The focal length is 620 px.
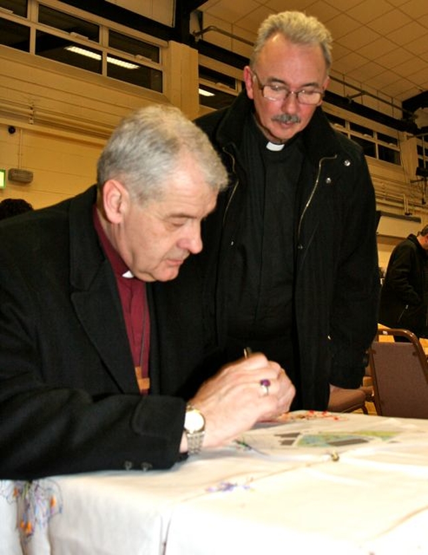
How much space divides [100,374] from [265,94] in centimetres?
110

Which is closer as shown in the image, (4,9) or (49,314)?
(49,314)

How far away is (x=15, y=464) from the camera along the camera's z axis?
1.03m

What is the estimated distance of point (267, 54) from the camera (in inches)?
77.0

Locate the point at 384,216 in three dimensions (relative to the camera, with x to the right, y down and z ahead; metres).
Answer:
(3.52, -1.26, 12.73)

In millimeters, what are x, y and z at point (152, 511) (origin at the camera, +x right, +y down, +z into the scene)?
(-84, 318, 834)

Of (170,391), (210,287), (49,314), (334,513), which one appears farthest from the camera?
(210,287)

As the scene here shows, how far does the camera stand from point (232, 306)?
2.01 meters

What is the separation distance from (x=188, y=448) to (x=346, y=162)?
1.37 meters

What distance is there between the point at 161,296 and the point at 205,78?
8427 mm

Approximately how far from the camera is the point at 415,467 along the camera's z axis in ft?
3.32

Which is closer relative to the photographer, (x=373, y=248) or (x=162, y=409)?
(x=162, y=409)

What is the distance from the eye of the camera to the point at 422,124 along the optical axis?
1438 cm

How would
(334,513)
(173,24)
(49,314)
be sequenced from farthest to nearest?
(173,24) > (49,314) > (334,513)

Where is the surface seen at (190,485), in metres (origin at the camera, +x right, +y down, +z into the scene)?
(-0.03, 0.31, 0.93)

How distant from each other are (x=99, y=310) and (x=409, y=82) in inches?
486

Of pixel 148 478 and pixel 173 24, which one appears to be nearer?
pixel 148 478

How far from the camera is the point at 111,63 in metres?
8.20

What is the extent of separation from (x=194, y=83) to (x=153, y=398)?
8.33 meters

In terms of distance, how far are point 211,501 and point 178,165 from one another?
0.71 meters

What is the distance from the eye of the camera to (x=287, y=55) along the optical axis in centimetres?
191

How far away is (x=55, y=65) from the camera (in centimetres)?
738

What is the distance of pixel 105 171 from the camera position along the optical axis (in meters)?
1.34
